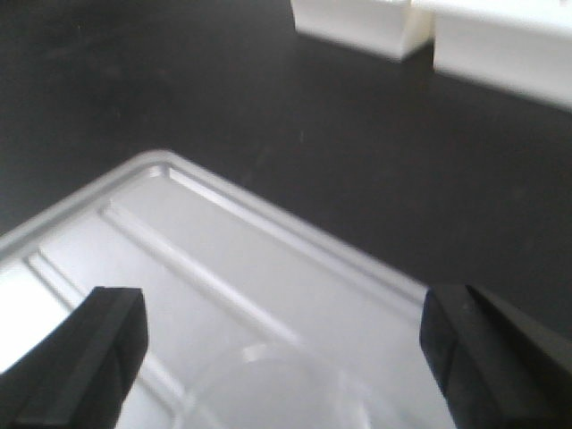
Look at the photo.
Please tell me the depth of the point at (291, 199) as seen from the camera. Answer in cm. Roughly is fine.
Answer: 26
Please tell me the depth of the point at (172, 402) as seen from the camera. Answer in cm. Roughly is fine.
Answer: 17
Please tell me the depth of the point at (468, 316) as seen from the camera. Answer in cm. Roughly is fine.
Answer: 9
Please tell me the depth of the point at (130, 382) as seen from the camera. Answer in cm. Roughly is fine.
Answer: 10
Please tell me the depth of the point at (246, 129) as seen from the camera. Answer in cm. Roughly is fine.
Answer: 33
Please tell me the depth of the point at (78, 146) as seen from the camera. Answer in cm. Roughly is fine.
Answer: 32
